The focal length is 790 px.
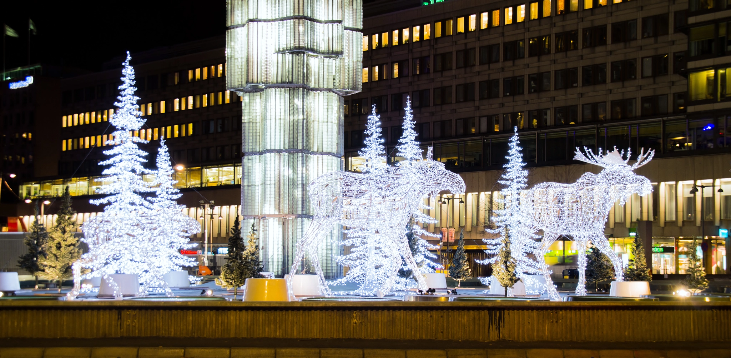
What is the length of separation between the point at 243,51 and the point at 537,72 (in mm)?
31187

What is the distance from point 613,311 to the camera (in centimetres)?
1570

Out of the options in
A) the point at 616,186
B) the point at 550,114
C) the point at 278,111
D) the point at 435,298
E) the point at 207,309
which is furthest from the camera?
the point at 550,114

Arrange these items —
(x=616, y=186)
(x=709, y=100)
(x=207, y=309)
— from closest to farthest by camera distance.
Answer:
(x=207, y=309)
(x=616, y=186)
(x=709, y=100)

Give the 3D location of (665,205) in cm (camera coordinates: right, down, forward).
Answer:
(2082, 185, 5491)

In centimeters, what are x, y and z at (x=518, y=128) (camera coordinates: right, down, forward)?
(1230, -408, 6347)

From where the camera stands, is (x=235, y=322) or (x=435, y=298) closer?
(x=235, y=322)

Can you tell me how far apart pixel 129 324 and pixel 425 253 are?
26.9 metres

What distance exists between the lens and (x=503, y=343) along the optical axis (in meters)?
15.2

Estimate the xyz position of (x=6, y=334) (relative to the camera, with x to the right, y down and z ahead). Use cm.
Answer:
(-704, 305, 1552)

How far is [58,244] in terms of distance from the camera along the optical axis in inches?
1382

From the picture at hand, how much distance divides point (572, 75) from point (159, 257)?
38.4m

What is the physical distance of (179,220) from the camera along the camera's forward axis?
27.2 meters

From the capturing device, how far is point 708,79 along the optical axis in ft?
172

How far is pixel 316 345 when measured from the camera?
14633mm

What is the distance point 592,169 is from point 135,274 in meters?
38.1

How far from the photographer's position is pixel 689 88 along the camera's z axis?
175ft

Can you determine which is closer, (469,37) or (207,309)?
(207,309)

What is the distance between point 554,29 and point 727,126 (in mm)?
15465

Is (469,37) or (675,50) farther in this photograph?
(469,37)

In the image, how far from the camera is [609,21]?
192 feet

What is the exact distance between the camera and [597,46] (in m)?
59.2

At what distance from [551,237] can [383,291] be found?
234 inches
